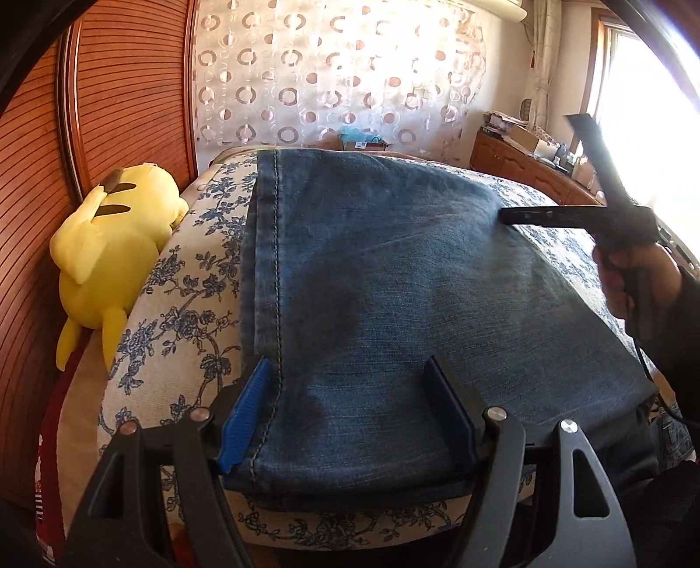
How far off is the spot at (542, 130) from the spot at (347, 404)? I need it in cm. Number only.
233.6
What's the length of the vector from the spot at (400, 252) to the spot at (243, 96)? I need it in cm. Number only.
208.8
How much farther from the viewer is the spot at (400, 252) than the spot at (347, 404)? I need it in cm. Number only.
5.9
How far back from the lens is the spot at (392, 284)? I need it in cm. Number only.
14.0
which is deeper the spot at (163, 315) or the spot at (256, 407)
spot at (163, 315)
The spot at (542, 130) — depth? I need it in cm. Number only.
137.6
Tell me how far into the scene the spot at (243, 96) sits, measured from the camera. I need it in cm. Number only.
148.3
